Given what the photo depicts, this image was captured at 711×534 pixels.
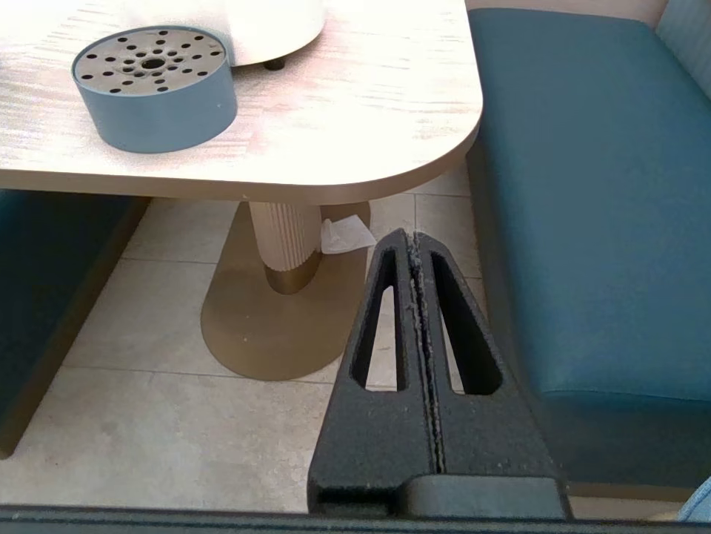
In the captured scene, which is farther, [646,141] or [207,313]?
[207,313]

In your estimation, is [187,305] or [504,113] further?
[187,305]

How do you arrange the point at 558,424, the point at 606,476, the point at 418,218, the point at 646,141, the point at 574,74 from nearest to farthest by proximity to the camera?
the point at 558,424 < the point at 606,476 < the point at 646,141 < the point at 574,74 < the point at 418,218

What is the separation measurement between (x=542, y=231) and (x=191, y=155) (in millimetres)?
563

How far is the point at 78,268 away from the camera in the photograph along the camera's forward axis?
1087mm

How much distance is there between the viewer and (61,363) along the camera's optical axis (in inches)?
41.98

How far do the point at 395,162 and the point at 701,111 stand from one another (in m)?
0.96

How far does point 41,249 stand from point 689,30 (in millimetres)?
1541

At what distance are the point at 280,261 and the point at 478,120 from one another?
79.0cm

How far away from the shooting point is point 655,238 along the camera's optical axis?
726mm

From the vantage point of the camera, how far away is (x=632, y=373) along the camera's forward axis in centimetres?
58.1

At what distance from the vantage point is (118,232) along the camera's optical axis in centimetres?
125.5

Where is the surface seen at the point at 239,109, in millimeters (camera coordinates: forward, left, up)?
(423, 103, 140)

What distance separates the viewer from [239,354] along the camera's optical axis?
3.613 ft

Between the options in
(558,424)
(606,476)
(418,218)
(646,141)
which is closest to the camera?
(558,424)

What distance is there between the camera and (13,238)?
33.94 inches

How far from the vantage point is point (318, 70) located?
469 millimetres

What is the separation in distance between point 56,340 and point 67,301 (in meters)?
0.09

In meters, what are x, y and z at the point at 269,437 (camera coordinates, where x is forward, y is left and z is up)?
(0.984, 0.179, -0.353)

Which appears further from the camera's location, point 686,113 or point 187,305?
point 187,305

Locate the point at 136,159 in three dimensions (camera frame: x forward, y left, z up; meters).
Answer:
(0.372, 0.171, 0.084)

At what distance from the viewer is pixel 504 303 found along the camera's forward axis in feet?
2.49

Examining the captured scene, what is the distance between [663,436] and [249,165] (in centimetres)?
66.4
